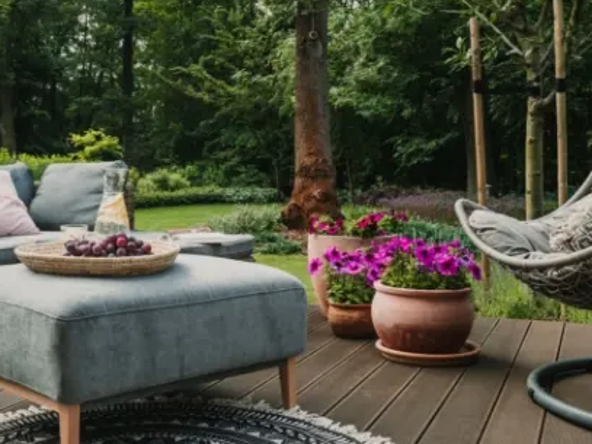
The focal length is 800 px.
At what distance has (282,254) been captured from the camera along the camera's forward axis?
7086 mm

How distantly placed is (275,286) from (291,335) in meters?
0.17

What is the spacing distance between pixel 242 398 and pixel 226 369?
41 centimetres

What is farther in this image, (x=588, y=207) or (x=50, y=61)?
(x=50, y=61)

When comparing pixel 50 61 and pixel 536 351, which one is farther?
pixel 50 61

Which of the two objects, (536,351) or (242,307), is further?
(536,351)

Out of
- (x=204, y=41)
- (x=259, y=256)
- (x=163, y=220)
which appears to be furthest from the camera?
(x=204, y=41)

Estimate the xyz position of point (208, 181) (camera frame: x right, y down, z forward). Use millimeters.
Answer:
(-1666, -775, 15095)

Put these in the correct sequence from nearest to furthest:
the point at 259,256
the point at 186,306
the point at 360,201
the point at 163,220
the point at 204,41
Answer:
the point at 186,306
the point at 259,256
the point at 163,220
the point at 360,201
the point at 204,41

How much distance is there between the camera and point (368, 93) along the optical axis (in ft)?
38.8

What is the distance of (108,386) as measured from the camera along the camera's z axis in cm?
209

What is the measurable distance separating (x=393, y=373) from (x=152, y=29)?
14985 millimetres

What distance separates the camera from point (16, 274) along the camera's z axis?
237 cm

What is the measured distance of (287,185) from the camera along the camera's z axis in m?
15.0

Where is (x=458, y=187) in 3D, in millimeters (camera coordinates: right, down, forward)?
(2634, -581, 13501)

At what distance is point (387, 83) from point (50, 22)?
865 cm

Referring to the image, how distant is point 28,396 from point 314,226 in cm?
225

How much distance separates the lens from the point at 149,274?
7.87 feet

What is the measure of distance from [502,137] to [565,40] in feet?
28.6

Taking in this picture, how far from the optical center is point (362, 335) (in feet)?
12.1

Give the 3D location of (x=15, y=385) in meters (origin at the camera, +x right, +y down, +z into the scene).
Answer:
(-0.79, 0.46, 2.18)

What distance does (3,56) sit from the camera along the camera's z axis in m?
16.3

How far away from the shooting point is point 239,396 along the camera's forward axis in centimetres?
279
